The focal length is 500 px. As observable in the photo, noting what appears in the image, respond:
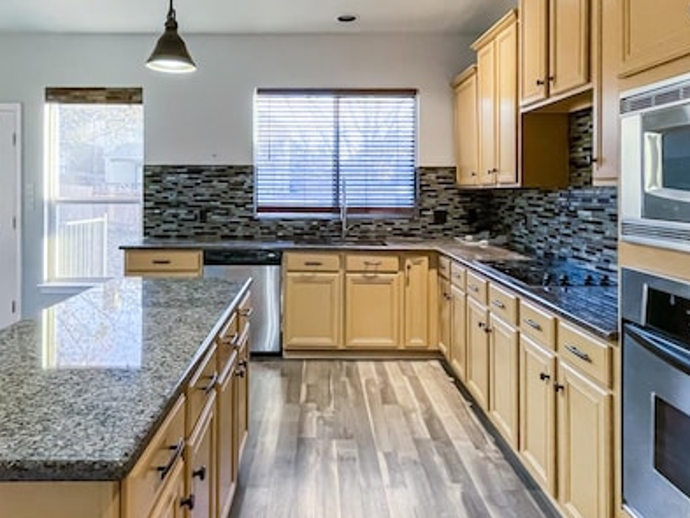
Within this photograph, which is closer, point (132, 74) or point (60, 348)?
point (60, 348)

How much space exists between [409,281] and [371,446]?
152 centimetres

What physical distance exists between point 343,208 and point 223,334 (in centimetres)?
280

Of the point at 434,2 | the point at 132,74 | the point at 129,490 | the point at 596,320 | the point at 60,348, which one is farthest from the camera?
the point at 132,74

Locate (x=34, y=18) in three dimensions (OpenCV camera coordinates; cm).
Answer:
(-257, -199, 378)

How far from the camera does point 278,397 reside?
10.8 feet

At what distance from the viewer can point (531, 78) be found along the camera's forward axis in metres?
2.65

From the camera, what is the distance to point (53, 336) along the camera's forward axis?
1434 millimetres

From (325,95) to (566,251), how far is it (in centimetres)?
243

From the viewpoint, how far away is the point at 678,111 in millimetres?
1308

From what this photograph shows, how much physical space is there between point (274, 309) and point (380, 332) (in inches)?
33.2

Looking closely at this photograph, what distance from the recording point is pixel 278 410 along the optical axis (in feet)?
10.2

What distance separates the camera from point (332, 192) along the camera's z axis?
444 cm

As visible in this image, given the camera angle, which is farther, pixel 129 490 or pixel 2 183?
pixel 2 183

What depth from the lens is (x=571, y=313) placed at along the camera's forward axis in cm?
184

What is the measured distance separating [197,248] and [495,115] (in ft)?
7.89

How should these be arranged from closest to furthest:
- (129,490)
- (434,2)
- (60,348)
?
1. (129,490)
2. (60,348)
3. (434,2)

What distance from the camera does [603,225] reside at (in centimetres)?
270

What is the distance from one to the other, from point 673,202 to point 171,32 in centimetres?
214

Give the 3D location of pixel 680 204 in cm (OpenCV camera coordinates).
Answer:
(86, -15, 132)

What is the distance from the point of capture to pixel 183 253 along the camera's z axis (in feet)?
12.6

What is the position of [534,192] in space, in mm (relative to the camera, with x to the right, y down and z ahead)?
(1334, -492, 3581)
